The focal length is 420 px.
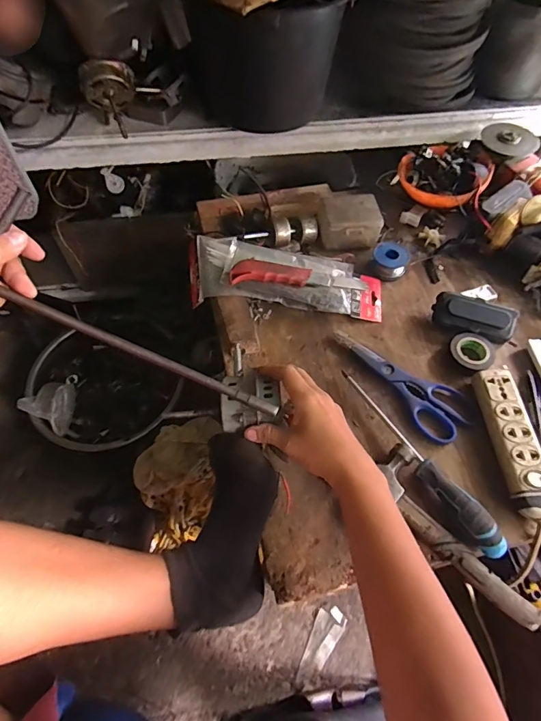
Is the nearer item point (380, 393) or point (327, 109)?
point (380, 393)

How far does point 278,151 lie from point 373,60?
20.0cm

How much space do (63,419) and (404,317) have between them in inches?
24.24

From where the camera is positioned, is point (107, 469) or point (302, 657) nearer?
point (302, 657)

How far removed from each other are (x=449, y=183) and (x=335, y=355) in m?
0.354

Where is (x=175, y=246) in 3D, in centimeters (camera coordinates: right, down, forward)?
(-19.6, -23.4, 87.0)

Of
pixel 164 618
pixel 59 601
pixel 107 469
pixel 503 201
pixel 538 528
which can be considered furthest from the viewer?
pixel 107 469

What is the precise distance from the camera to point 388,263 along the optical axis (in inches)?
25.42

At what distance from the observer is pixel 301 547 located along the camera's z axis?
455 mm

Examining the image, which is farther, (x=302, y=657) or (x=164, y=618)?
(x=302, y=657)

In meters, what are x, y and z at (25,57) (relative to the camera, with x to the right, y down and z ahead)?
(-0.386, -0.479, 0.667)

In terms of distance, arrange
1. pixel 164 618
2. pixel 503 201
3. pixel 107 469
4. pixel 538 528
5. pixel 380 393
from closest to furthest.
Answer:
pixel 164 618 → pixel 538 528 → pixel 380 393 → pixel 503 201 → pixel 107 469

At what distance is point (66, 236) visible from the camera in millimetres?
819

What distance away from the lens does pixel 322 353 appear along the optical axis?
1.925 feet

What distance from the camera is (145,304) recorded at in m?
0.897

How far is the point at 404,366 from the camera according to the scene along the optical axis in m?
0.573

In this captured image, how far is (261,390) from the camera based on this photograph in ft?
1.502

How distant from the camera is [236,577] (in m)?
0.434

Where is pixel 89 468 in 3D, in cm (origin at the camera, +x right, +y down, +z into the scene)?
(-34.7, 20.7, 81.1)

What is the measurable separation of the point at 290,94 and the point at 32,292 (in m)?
0.482

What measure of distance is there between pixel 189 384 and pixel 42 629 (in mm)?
537

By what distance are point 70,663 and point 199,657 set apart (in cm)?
20.0

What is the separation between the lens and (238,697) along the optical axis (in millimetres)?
641
